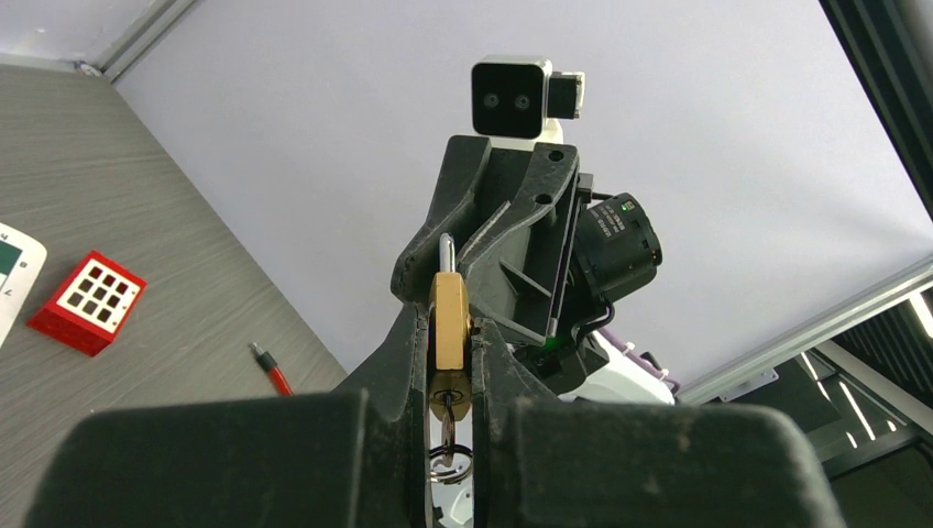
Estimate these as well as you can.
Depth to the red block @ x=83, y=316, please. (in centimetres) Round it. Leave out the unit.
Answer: 46
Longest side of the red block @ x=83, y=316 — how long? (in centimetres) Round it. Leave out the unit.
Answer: 10
